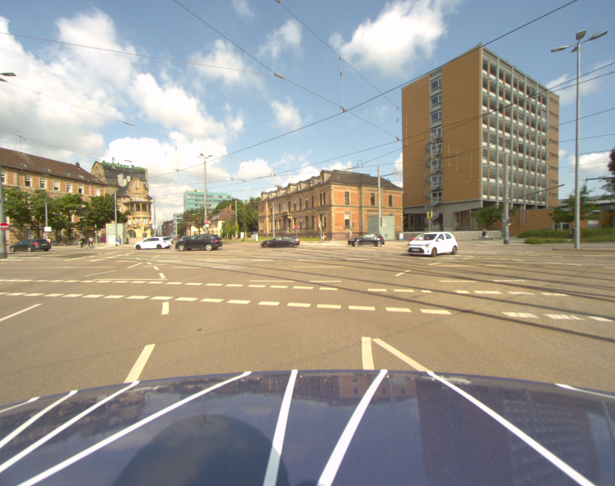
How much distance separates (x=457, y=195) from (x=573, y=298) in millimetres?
57583

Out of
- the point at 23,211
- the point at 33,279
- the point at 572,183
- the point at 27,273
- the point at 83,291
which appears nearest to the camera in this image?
the point at 83,291

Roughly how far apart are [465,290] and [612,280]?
5.25m

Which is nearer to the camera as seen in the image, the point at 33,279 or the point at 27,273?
the point at 33,279

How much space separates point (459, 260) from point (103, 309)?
1584cm

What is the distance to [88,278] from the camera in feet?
33.8

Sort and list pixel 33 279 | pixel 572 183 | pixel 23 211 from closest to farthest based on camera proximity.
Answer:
pixel 33 279 → pixel 572 183 → pixel 23 211

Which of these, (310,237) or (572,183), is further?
(310,237)

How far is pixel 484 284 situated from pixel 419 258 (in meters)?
7.56

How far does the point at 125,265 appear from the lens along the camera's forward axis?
581 inches

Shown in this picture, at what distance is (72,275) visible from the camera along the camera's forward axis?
1116 cm

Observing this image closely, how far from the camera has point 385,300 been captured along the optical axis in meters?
6.67

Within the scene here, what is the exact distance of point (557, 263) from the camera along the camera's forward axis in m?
13.0

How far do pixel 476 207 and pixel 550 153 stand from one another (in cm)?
3673

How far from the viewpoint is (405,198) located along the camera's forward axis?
5841 cm

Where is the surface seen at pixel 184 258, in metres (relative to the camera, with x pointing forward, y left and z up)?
(18.83, 8.99, -1.10)

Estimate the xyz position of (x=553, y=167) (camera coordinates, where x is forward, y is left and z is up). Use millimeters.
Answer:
(72040, -64203, 19651)

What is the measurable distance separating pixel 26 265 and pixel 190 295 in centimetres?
1581

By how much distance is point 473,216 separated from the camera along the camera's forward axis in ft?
193

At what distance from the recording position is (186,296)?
7176mm

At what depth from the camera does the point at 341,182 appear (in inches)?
1912

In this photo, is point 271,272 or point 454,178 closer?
point 271,272

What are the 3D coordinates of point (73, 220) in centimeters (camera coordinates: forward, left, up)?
(5964, 5532, 543)
